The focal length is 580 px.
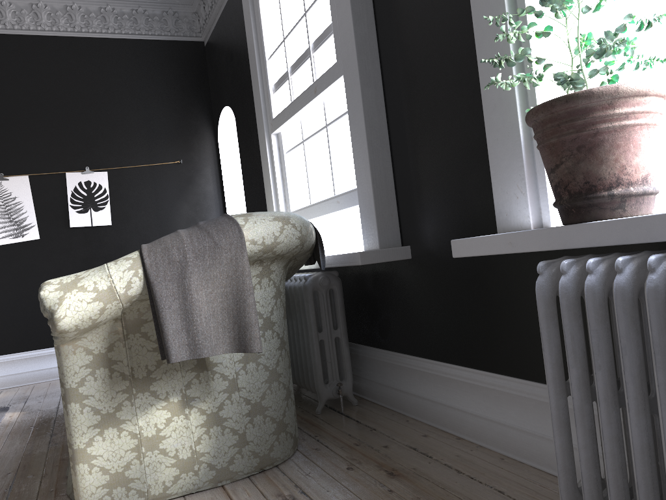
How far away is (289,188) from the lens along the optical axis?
4.42m

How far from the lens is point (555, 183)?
1.64 meters

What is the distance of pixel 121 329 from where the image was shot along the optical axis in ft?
7.38

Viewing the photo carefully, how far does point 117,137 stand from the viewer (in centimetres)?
619

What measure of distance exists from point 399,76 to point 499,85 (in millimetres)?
1108

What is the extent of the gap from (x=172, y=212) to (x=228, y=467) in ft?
14.4

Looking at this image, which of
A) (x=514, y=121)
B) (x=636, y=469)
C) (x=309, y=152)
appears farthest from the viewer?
(x=309, y=152)

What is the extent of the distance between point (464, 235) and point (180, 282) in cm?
123

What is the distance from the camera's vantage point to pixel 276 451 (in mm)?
2577

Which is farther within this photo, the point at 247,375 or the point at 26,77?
the point at 26,77

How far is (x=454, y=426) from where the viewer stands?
2.70 m

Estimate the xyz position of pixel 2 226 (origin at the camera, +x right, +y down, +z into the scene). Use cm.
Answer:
(-329, -34, 573)

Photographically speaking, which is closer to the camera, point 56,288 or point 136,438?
point 56,288

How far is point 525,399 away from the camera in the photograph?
2.27m

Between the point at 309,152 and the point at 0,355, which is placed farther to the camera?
the point at 0,355

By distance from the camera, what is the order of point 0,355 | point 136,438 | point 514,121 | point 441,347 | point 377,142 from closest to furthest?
point 514,121 → point 136,438 → point 441,347 → point 377,142 → point 0,355

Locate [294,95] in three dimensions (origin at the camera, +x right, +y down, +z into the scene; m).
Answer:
(-0.27, -1.15, 3.99)

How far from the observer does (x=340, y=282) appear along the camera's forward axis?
345 centimetres

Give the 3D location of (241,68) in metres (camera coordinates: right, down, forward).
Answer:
(-0.85, -1.80, 5.37)

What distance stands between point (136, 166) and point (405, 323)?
4.26m

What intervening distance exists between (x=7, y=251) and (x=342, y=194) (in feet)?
13.1

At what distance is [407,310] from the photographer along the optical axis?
3.07 metres

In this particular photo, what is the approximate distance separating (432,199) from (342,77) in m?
1.00
